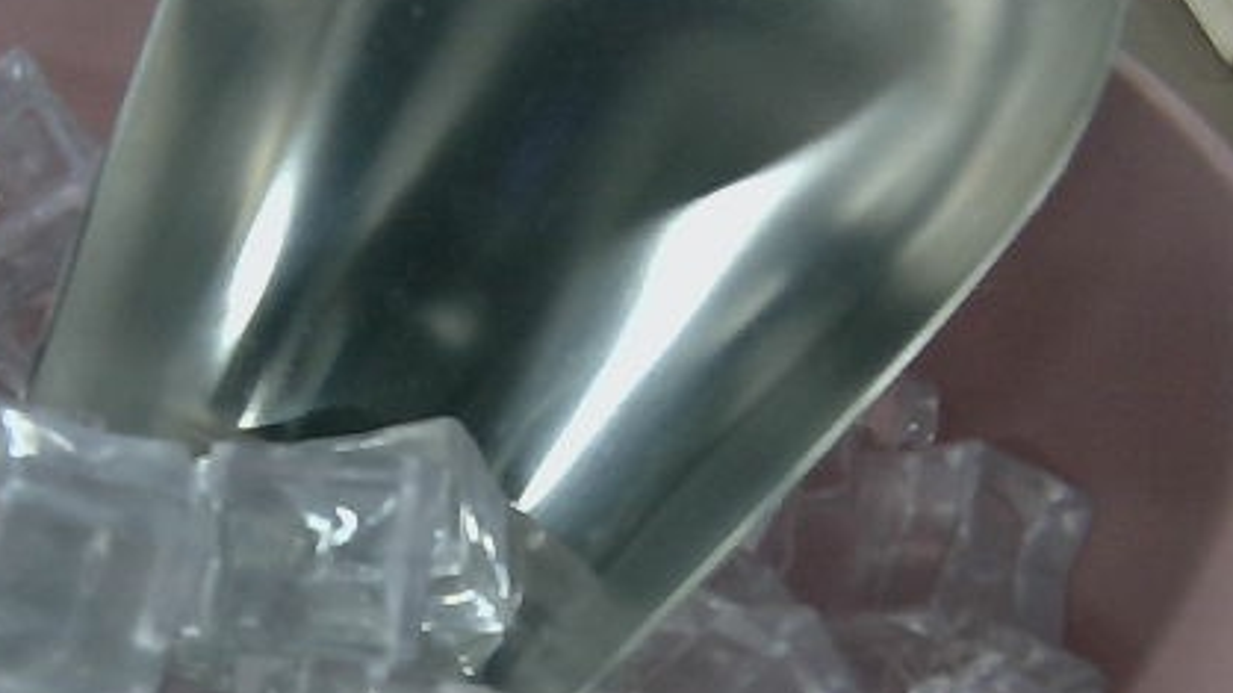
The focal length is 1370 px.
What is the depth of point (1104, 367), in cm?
16.3
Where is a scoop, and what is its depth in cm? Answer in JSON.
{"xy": [603, 148], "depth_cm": 15.3}
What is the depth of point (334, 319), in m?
0.164
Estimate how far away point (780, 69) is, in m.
0.145
